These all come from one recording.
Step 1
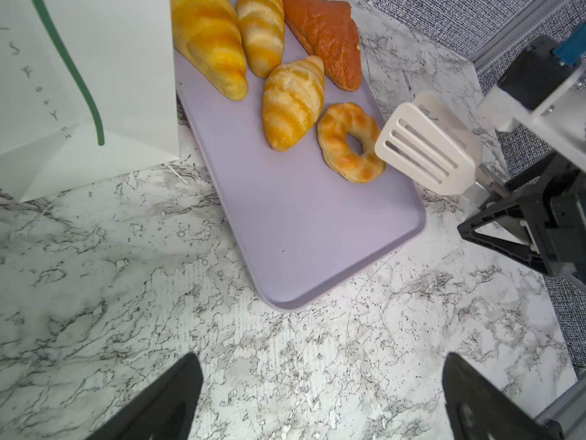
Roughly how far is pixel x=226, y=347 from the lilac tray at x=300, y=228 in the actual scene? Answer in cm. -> 12.6 centimetres
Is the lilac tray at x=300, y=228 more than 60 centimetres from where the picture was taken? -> No
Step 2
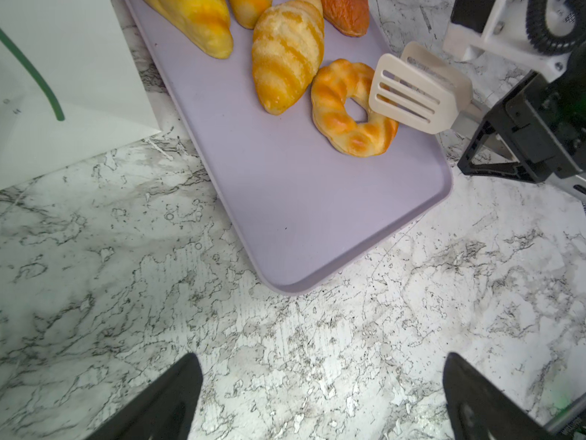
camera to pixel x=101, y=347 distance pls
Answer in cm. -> 17.9 centimetres
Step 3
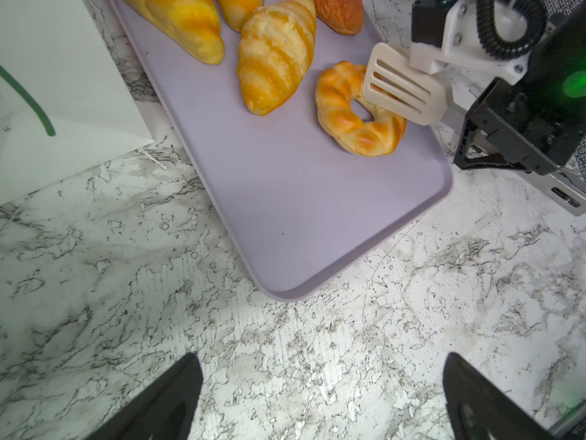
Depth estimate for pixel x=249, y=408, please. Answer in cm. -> 19.3 centimetres
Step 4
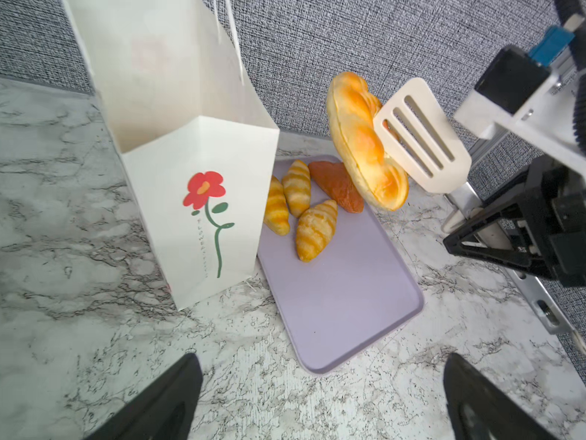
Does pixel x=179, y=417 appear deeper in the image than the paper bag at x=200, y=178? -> No
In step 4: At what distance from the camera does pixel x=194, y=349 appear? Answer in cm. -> 33.8 centimetres
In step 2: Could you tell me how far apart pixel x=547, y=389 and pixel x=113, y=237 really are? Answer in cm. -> 49.9 centimetres
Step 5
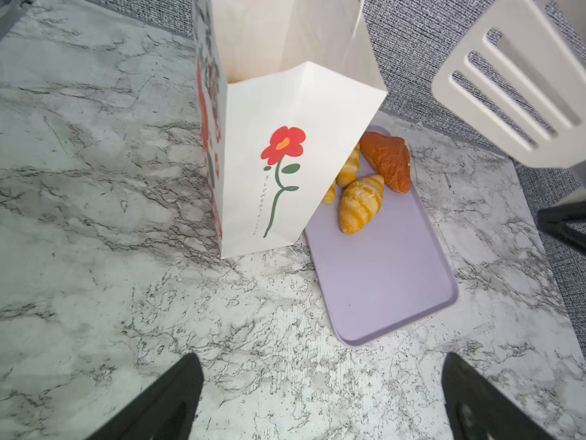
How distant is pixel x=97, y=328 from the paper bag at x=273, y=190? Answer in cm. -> 24.4 centimetres
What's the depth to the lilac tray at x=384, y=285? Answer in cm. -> 40.3 centimetres
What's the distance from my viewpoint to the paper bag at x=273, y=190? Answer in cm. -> 24.7 centimetres
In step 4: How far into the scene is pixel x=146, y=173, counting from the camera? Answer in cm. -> 17.0 centimetres
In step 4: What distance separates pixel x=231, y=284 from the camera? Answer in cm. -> 38.5 centimetres
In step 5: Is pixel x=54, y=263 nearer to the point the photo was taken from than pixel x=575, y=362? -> Yes
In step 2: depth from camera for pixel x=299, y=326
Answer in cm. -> 21.6 centimetres
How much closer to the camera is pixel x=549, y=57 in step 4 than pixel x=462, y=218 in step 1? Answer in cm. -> 26.6 centimetres
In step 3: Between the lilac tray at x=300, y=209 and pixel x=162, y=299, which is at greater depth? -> The lilac tray at x=300, y=209
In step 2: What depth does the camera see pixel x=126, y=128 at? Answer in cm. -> 19.9 centimetres
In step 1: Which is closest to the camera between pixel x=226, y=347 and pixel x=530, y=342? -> Pixel x=226, y=347
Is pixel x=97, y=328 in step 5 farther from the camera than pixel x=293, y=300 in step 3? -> Yes
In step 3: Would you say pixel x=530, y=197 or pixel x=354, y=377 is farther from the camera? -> Pixel x=530, y=197
